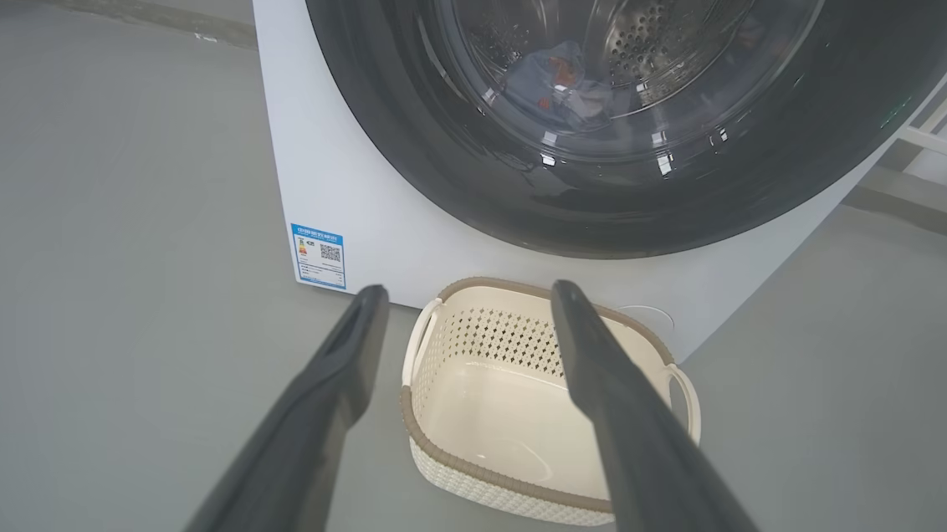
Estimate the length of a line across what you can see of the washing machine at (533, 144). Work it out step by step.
True size ≈ 53.4 cm
Edge pixels: (273, 144), (888, 144)
Size in pixels = 888 - 273 = 615 px
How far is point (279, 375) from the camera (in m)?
0.474
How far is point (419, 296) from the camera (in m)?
0.544
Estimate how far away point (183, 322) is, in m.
0.499
